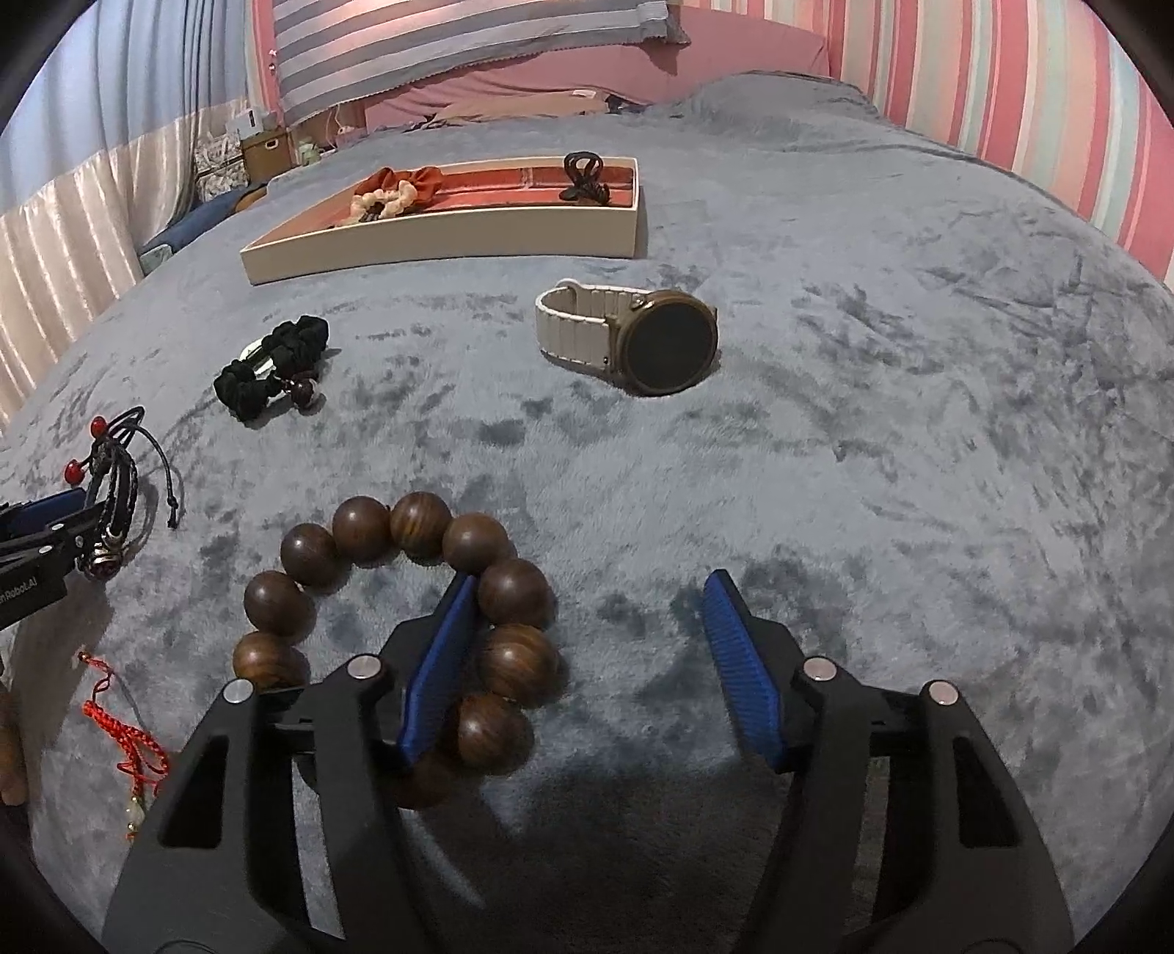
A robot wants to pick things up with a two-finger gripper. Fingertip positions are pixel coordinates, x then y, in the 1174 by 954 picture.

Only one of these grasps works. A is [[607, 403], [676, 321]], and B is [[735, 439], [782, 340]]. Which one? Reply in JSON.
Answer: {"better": "A", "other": "misses"}

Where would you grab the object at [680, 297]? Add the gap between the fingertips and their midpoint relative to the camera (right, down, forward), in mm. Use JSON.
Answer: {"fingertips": [[559, 379], [648, 288]], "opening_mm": 80, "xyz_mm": [10, -62, 193]}

